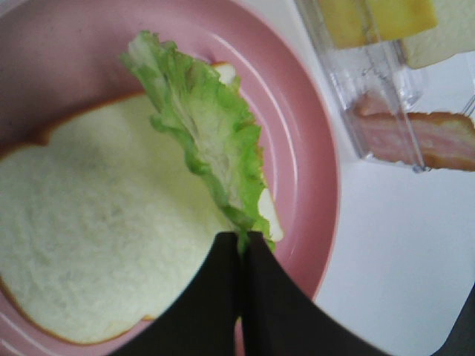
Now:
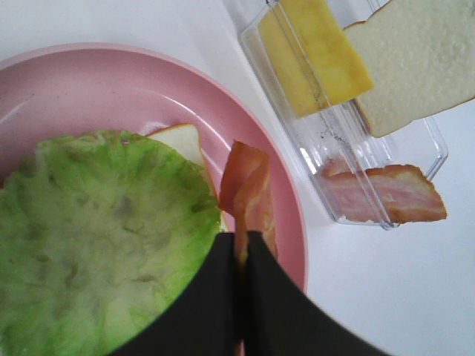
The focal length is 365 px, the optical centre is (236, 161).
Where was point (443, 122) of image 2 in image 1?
out of view
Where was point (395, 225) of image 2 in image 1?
[427, 169]
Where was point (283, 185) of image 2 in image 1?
[321, 130]
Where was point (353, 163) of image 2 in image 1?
[395, 105]
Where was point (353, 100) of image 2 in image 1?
hidden
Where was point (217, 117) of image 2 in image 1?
[257, 53]
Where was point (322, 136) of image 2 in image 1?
[363, 74]
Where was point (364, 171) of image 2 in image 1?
[406, 114]
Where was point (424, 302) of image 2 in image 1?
[431, 233]
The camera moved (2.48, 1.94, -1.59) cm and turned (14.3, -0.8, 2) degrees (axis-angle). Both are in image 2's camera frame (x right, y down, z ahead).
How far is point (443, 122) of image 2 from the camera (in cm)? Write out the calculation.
Same point in image 1: out of view, so can't triangulate
Estimated depth ~ 47.6 cm
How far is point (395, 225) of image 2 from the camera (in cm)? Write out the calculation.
Same point in image 1: (427, 169)
Lens distortion: small
Without the rotation = (427, 169) rotated by (-14.3, 0.8, -2) degrees = (442, 256)
Disparity in x = 442 - 395 = 47 px
Pixels from centre = 442 - 236 = 206 px
Depth = (focal length * move right - pixels from centre * move ahead) / disparity = (365 * 2.48 - 206 * (-1.59)) / 47 = (905.2 - (-327.54)) / 47 = 1232.74 / 47 = 26.2 cm
